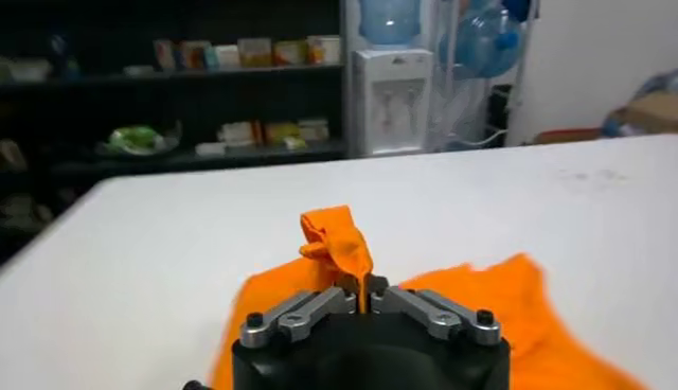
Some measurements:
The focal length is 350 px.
**Question:** For this image, determine the depth of the spot at pixel 589,328. Use m. Leave out the unit.
**Answer:** 0.33

**Question:** Tell me the distance from the camera to the spot at pixel 152,94. Use m. Leave out the unit.
**Answer:** 1.69

**Question:** What depth would a depth sensor at the camera report for the spot at pixel 141,102? Use m. Leave out the unit.
**Answer:** 1.70

